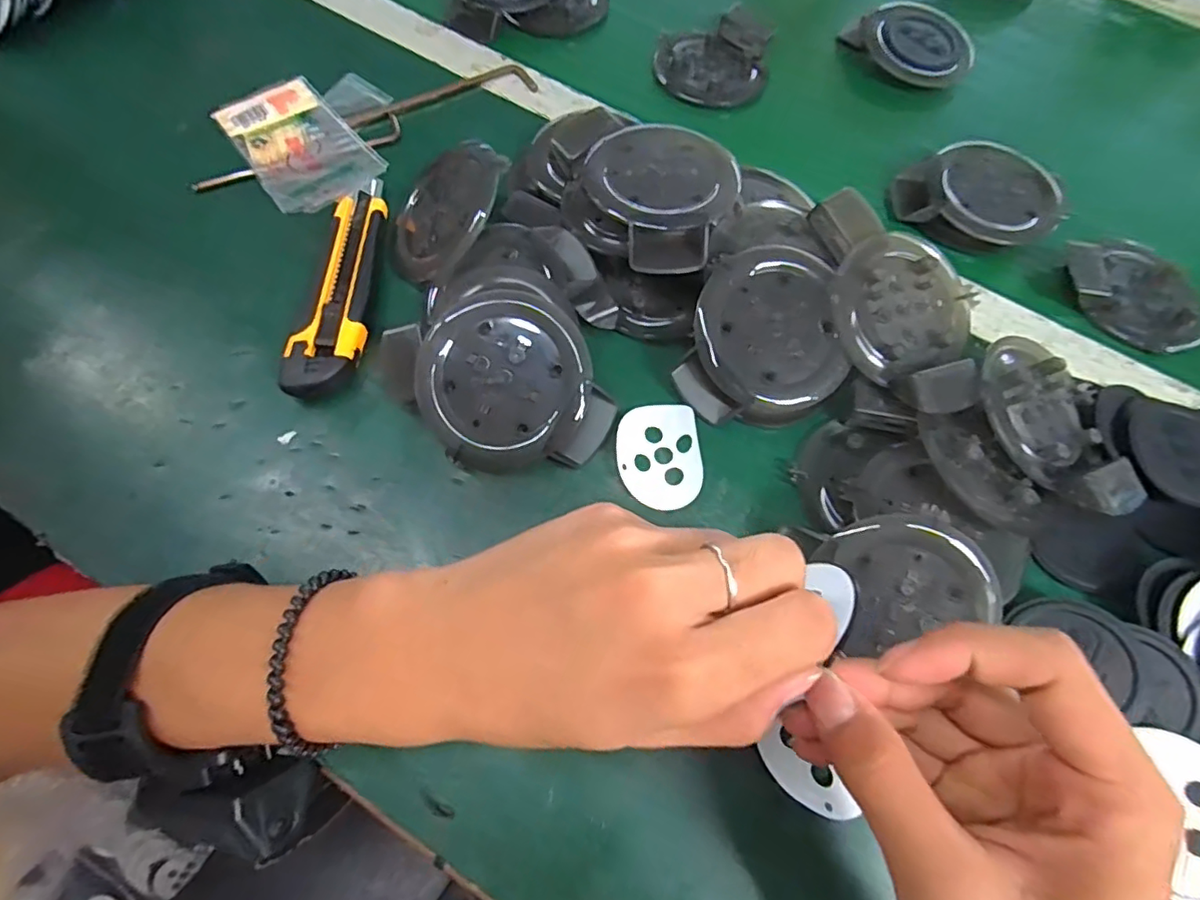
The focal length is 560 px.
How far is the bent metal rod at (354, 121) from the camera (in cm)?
39.5
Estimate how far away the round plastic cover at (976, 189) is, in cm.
39.8
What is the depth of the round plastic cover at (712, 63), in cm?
44.9
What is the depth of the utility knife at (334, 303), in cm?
33.7
